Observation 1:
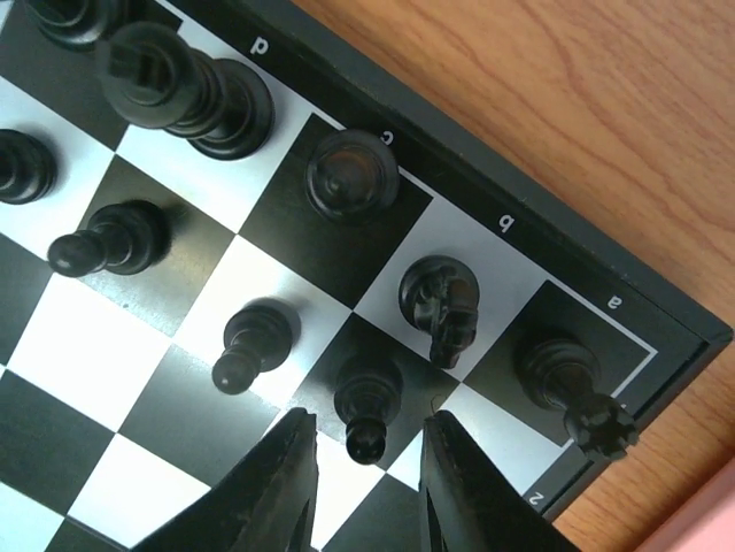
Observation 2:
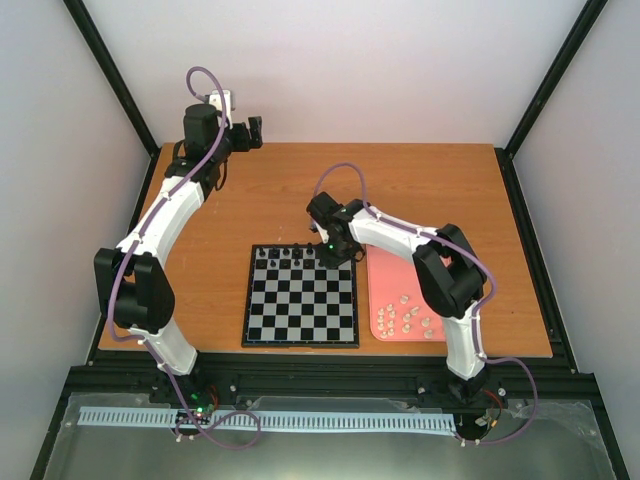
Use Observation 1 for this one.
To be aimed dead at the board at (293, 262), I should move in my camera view up.
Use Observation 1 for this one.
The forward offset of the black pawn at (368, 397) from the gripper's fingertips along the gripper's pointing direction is 0.3 inches.
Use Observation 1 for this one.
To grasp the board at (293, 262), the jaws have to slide left.
